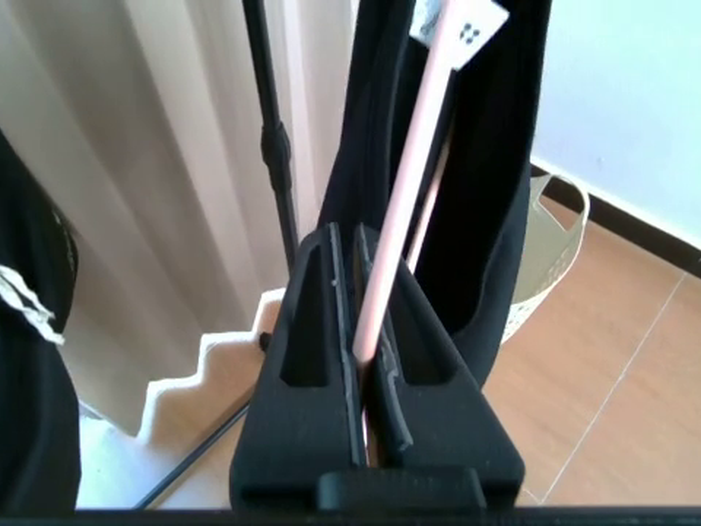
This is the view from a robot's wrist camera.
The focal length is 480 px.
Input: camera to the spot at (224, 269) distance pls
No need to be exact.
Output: About 40 inches.
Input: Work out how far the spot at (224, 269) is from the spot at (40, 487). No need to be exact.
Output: About 26 inches.
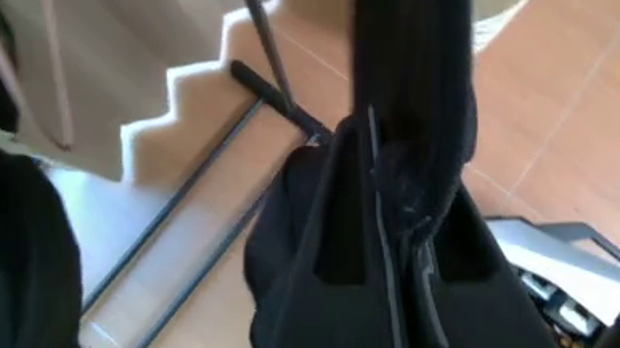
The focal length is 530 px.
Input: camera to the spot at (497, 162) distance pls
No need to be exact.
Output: About 49 inches.
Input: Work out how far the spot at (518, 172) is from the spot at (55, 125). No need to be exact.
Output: About 39 inches.
